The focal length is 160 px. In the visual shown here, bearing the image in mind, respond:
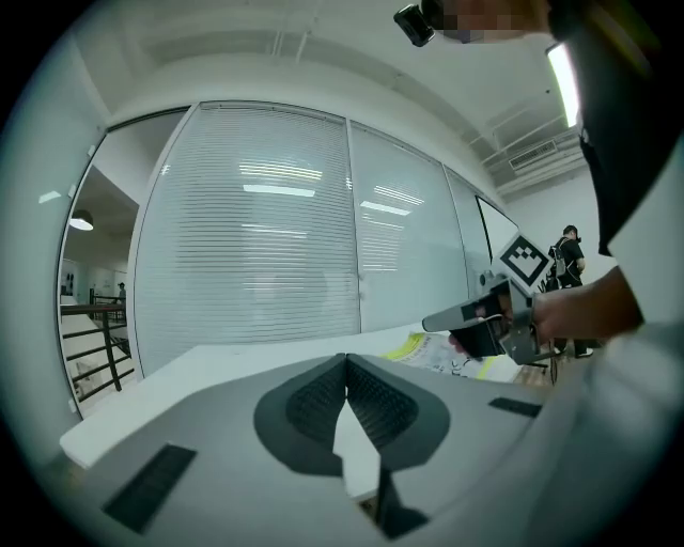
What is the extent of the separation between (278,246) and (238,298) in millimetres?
272

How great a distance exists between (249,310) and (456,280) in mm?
1388

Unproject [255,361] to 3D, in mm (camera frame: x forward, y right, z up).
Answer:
(416, -261, -266)

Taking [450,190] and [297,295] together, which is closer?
[297,295]

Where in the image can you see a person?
(566,256)

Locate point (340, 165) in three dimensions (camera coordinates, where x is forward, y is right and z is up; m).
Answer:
(0.837, -0.014, 0.635)

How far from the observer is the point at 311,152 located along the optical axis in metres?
0.777

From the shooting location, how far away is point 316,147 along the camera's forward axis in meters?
0.794

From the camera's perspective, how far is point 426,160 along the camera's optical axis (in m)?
1.198

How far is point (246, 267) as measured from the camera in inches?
23.63

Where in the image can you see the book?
[434,349]

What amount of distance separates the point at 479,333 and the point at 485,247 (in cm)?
189.9

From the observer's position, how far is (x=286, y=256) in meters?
0.672

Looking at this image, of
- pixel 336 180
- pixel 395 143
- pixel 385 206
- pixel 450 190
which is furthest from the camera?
pixel 450 190

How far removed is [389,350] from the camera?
49.1 cm

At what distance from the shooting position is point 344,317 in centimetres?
74.0

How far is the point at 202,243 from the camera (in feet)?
1.748

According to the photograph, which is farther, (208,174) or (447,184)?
(447,184)

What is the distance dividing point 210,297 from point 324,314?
48.3 centimetres
